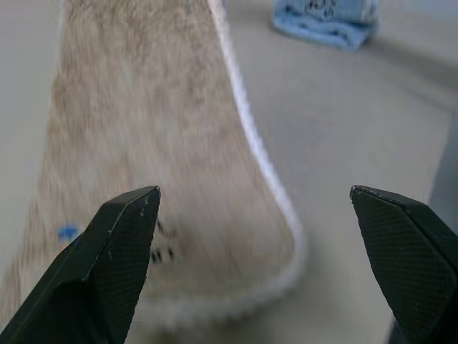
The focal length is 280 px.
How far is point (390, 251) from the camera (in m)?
0.08
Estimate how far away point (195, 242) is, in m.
0.15
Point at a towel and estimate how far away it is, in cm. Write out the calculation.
Pixel: (342, 24)
Endpoints: (275, 25), (378, 25)
Size in pixels = 378 − 275 = 103 px
Real size ≈ 14.9 cm
Distance = focal length × real size / size in pixels = 280 × 14.9 / 103 = 40.5 cm
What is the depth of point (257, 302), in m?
0.13
